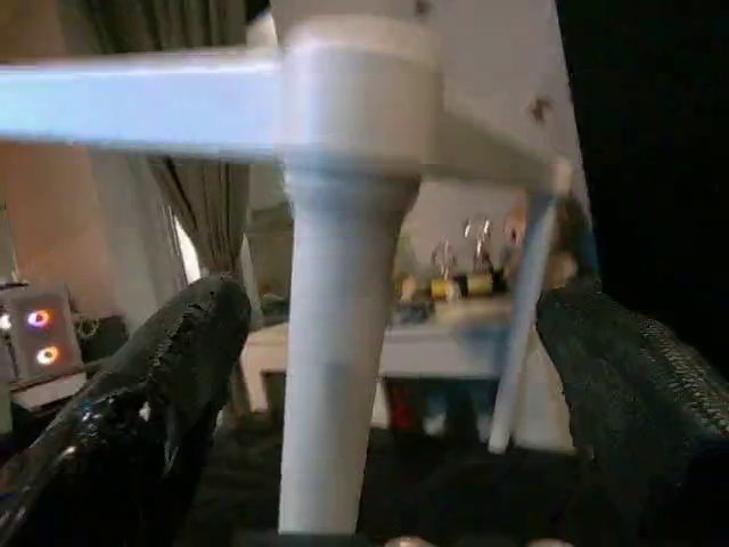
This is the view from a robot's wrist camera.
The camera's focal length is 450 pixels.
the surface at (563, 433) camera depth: 0.573 metres.
